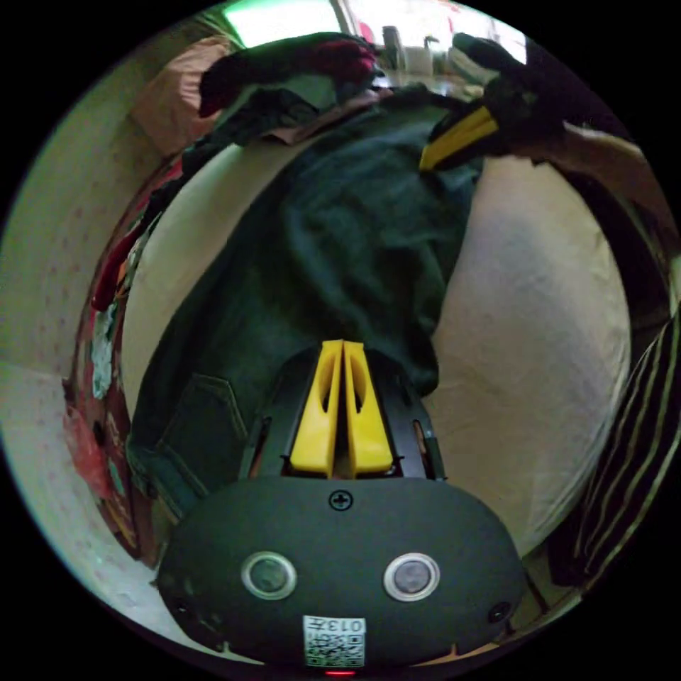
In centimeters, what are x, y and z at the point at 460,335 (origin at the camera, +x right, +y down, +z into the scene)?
(13.3, -1.3, 20.2)

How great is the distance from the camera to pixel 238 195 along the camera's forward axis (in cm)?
31.7

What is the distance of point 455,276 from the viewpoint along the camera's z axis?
211 mm

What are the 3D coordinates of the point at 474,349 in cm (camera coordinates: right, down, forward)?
(14.9, 0.3, 19.7)

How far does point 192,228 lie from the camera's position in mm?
336

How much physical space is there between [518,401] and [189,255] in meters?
0.61

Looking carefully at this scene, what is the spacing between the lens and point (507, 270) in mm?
197

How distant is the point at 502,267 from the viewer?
199mm

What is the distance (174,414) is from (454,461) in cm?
37.4

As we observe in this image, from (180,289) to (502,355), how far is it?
53.8 cm

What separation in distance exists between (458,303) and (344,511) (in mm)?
232

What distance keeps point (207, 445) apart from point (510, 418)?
1.222 ft

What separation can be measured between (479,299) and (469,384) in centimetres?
10.1

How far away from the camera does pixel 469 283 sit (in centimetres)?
20.6

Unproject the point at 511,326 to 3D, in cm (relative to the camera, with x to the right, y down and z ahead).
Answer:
(20.3, -2.4, 18.8)

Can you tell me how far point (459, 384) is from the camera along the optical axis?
0.20m

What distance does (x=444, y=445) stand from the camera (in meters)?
0.19

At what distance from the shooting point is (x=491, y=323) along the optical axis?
0.19 metres
